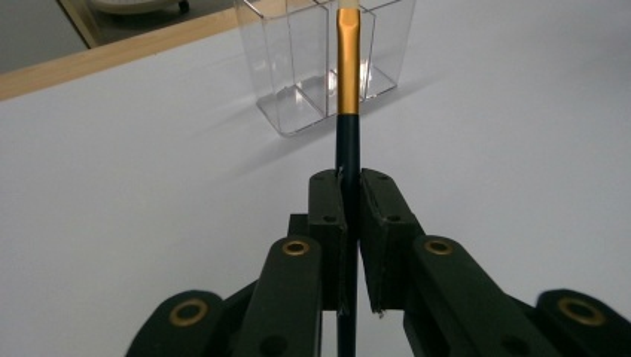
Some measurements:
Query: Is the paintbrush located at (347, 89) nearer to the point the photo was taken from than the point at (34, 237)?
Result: yes
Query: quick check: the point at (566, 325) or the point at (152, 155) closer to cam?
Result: the point at (566, 325)
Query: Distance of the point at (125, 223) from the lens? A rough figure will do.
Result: 9 inches
